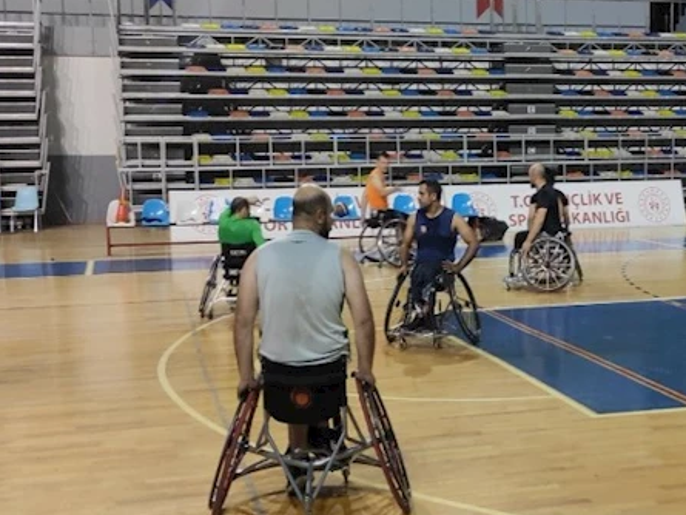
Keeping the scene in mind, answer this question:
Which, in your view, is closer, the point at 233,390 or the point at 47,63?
the point at 233,390

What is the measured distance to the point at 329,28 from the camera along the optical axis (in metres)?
19.2

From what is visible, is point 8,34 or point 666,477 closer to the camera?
point 666,477

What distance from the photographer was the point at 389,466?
13.6 ft

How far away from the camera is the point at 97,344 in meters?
7.99

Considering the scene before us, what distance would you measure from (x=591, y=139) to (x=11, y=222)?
1104 cm

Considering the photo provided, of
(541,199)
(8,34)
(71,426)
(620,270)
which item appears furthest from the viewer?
(8,34)

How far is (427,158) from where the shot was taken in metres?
18.9

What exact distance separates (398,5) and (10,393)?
611 inches

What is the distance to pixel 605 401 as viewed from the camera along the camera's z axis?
5.82 m

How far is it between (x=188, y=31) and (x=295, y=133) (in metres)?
2.63

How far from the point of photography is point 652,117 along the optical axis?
20226mm

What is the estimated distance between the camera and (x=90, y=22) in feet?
62.6

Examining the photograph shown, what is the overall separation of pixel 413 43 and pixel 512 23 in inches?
90.9

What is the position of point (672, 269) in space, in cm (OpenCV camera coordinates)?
(380, 13, 1129)

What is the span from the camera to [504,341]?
7.61m

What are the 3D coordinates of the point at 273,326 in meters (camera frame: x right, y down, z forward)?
(-0.28, 0.28, 4.08)

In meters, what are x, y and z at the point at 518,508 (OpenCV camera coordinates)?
(0.74, 1.06, 4.17)

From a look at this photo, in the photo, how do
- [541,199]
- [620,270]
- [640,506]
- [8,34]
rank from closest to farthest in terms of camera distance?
[640,506], [541,199], [620,270], [8,34]

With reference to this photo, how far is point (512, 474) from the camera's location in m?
4.60

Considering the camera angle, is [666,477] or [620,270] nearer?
[666,477]

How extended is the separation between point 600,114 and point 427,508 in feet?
55.6

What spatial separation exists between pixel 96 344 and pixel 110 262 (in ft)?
17.2
